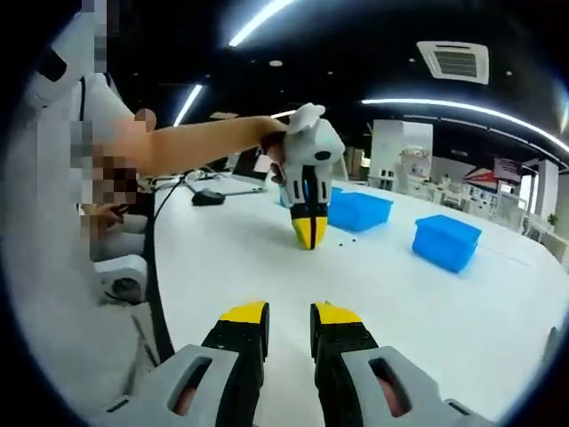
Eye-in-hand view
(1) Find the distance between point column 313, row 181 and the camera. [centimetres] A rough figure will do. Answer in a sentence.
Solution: The camera sees point column 313, row 181 at a depth of 29 centimetres.
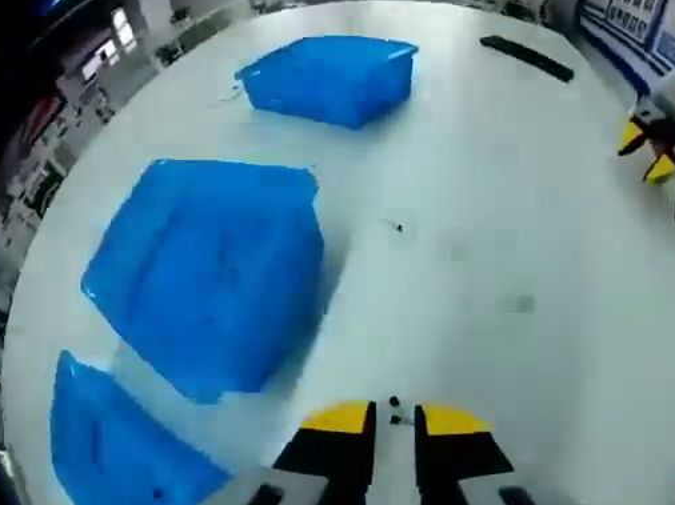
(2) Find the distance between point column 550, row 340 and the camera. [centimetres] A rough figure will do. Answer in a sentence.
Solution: The camera sees point column 550, row 340 at a depth of 12 centimetres.
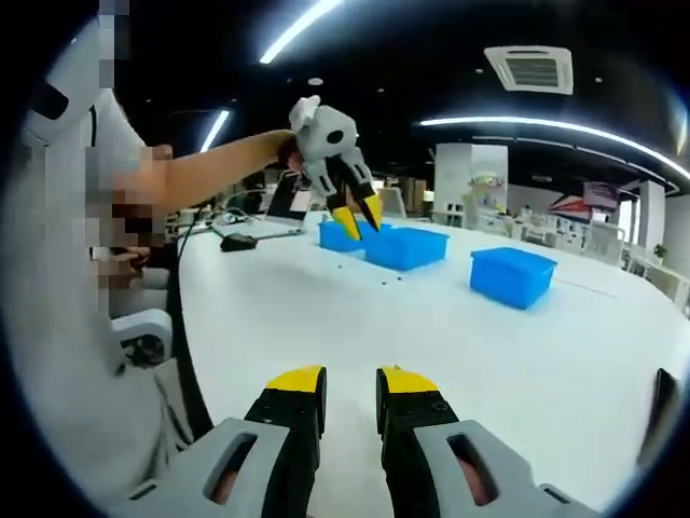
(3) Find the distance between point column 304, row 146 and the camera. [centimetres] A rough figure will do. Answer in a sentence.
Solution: The camera sees point column 304, row 146 at a depth of 27 centimetres.
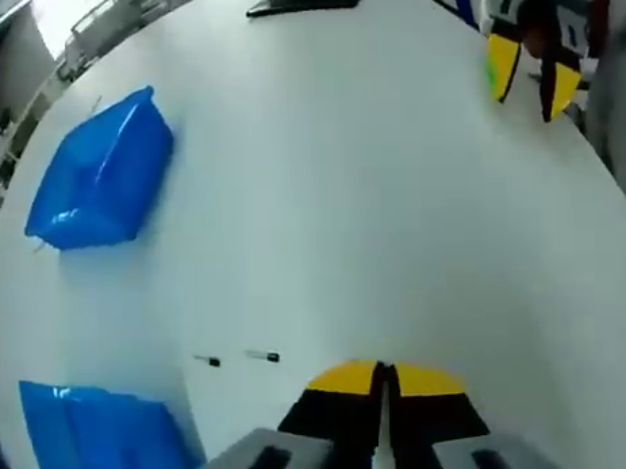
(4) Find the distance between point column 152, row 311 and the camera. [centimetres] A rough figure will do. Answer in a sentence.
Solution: The camera sees point column 152, row 311 at a depth of 16 centimetres.
